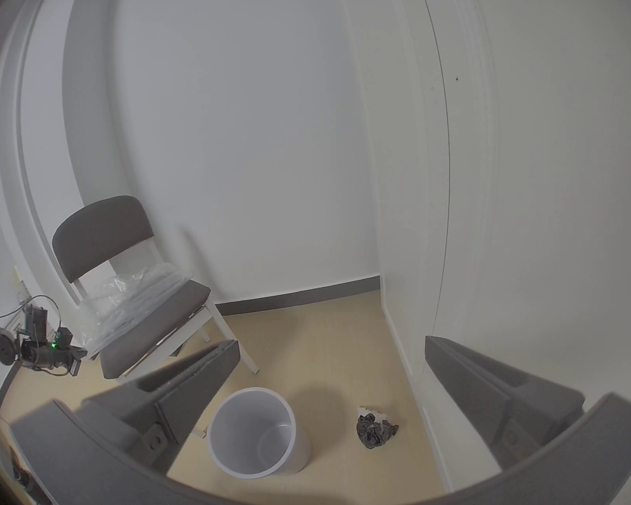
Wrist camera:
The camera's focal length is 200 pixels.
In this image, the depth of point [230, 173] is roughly 747 mm.
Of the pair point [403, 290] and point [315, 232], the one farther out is point [315, 232].
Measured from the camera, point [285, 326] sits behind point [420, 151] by 721 mm.
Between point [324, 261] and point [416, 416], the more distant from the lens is point [324, 261].
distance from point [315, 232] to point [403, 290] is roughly 496 mm
